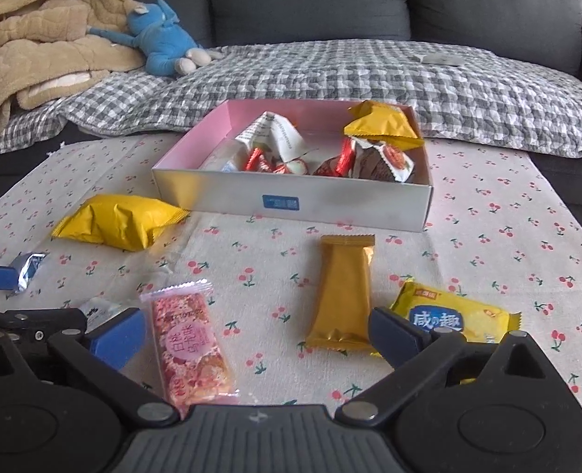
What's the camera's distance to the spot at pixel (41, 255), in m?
It's roughly 0.277 meters from the lens.
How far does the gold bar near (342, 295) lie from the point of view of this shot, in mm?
About 218 millimeters.
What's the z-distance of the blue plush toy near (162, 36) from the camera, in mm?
709 millimeters, roughly.
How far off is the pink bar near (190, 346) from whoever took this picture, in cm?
I'd estimate 17.4 centimeters.
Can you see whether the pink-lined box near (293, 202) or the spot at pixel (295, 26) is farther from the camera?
The spot at pixel (295, 26) is more distant.
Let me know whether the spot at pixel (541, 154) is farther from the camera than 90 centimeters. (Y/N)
N
